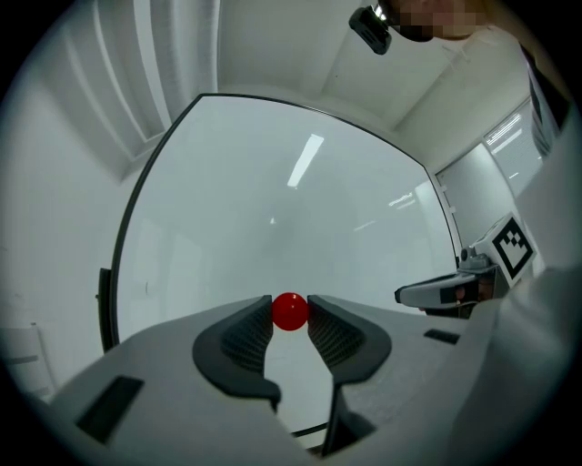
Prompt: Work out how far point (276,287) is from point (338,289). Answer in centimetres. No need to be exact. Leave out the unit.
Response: 11

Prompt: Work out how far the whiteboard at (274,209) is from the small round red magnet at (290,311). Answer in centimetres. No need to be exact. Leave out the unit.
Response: 18

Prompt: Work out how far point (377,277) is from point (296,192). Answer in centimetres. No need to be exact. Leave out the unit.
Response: 25

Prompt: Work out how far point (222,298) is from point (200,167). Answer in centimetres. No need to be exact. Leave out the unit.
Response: 25

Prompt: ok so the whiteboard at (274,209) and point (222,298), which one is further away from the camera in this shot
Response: whiteboard at (274,209)

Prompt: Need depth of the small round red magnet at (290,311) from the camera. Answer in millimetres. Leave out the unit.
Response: 97

